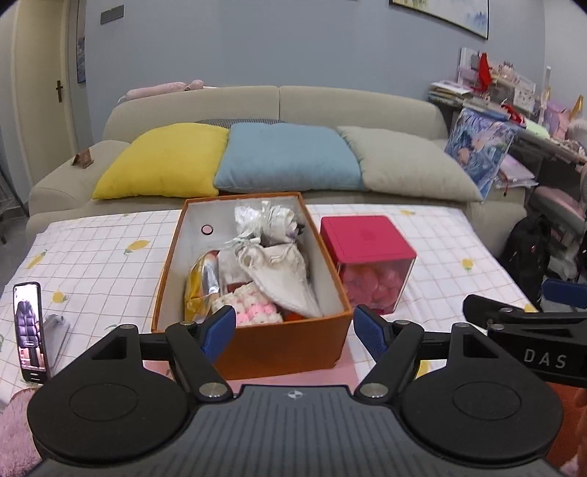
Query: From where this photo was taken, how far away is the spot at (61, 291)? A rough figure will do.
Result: 41 cm
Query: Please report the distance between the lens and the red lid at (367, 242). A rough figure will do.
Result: 38 cm
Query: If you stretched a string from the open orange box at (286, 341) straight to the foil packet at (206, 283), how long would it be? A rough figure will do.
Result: 16 cm
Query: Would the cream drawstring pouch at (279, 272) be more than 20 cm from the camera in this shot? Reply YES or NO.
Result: YES
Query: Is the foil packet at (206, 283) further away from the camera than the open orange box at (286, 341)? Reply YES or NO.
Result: YES
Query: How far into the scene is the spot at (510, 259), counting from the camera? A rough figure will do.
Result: 82 cm
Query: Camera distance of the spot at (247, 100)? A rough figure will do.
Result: 125 cm
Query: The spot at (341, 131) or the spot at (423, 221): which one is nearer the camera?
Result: the spot at (423, 221)
